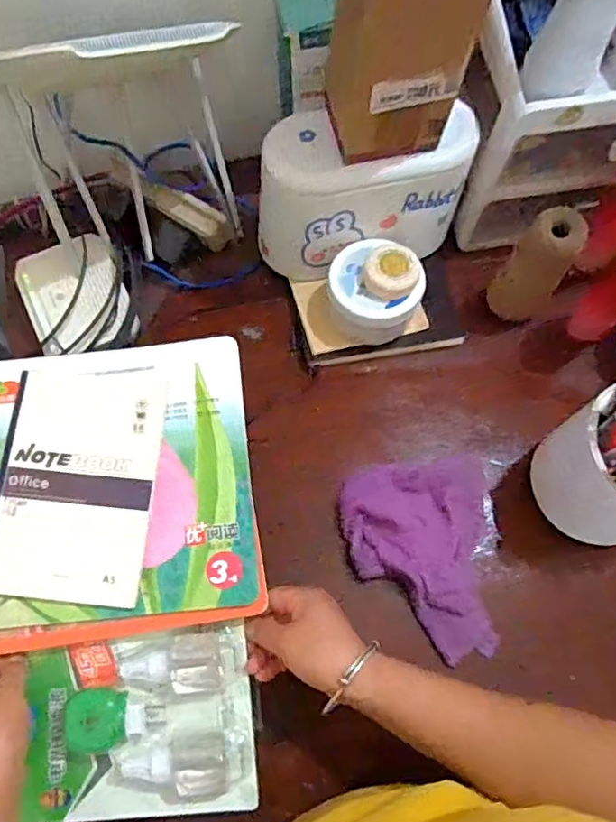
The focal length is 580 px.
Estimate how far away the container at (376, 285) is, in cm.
59.7
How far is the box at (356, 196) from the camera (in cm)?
59.8
